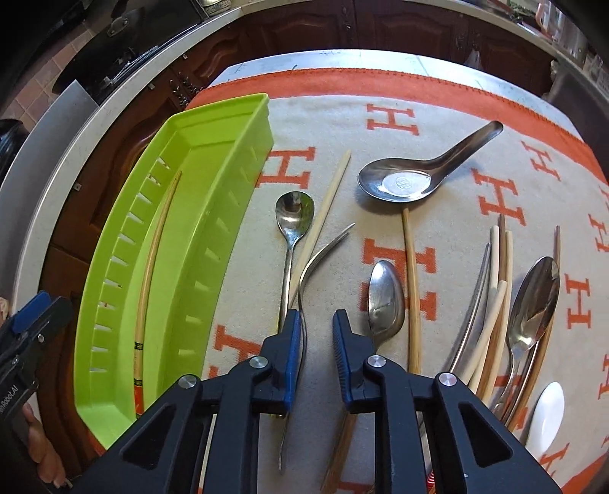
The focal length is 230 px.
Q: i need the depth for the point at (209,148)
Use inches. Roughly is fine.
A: roughly 8 inches
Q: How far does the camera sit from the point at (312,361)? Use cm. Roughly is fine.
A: roughly 12 centimeters
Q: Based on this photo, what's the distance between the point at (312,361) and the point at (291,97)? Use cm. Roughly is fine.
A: roughly 26 centimeters
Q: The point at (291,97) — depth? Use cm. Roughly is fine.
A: roughly 21 centimeters
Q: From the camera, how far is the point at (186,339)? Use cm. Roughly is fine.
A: roughly 11 centimeters
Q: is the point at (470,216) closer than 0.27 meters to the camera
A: yep
